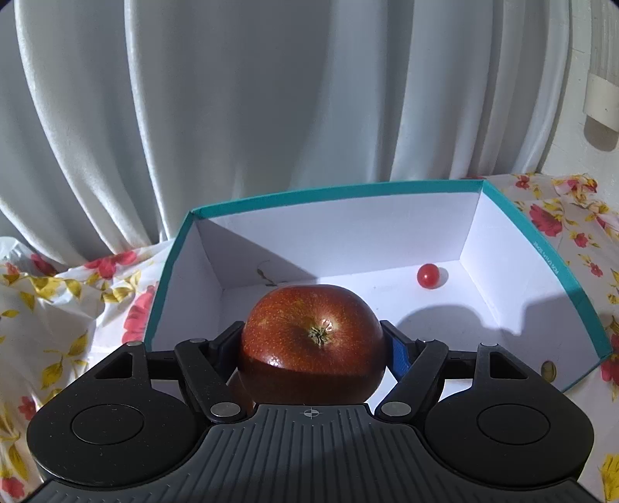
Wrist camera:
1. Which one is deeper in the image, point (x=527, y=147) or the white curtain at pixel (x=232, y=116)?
Point (x=527, y=147), it's more distant.
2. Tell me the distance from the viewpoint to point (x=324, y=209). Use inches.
Close to 10.0 inches.
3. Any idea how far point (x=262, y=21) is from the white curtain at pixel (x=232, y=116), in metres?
The distance is about 0.120 metres.
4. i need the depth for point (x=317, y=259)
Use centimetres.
Around 29.3 centimetres.
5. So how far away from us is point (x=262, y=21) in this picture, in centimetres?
Estimated at 23.5 centimetres.
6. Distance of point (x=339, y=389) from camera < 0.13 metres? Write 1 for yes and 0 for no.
1
